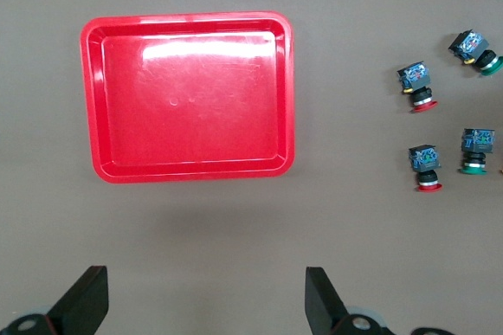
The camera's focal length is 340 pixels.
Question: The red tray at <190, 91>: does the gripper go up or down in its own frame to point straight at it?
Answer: Up.

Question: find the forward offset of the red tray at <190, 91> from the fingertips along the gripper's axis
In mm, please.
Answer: 405 millimetres.

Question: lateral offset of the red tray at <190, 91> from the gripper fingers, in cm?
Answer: 5.5 centimetres left.

